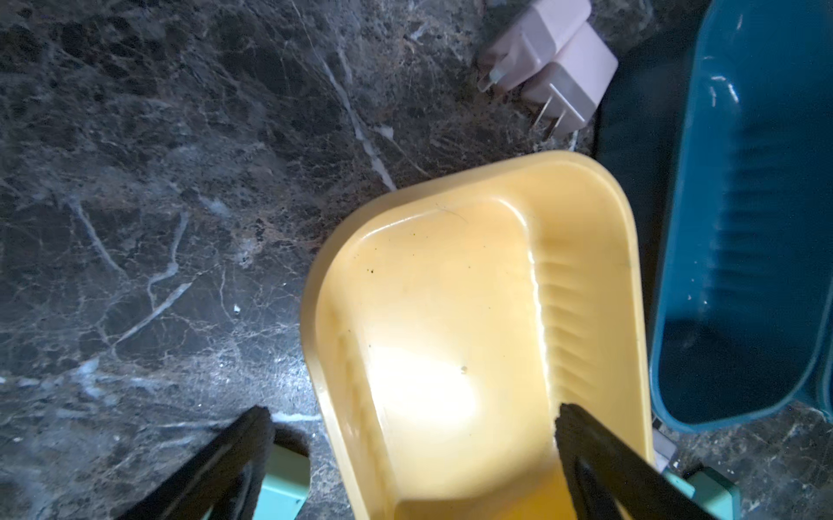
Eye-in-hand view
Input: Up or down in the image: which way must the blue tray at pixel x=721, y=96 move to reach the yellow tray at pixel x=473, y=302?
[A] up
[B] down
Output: [B]
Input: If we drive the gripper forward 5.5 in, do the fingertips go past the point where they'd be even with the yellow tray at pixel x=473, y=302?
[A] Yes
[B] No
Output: [A]
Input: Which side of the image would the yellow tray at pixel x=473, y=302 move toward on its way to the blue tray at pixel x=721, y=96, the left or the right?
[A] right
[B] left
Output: [A]
